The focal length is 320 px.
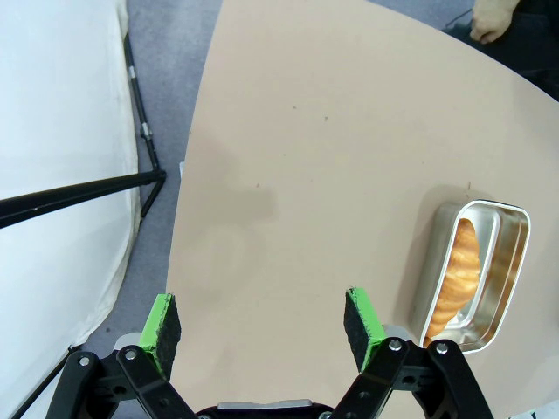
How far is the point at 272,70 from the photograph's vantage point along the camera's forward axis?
0.290m

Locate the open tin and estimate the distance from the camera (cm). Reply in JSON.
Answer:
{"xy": [433, 262], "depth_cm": 31.8}

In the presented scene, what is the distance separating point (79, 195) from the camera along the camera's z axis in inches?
20.43

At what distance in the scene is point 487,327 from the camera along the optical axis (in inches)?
12.95

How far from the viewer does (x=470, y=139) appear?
0.318 m

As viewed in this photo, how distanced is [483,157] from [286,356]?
33.9cm

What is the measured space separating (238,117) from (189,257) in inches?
6.01

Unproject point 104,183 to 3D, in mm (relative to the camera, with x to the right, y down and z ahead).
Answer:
(-387, -67, 628)

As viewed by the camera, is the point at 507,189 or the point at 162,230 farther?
the point at 162,230

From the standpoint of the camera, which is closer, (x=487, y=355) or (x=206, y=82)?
(x=206, y=82)

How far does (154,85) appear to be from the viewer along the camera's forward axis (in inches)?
42.16

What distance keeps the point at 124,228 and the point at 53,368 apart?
2.388 ft

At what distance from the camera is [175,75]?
3.507 ft

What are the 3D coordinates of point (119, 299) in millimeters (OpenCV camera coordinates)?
(-698, 375, 1230)

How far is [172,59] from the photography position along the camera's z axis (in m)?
1.056

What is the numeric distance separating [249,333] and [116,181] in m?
0.542

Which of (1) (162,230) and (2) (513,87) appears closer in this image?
(2) (513,87)

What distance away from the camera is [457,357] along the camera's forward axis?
0.278 feet
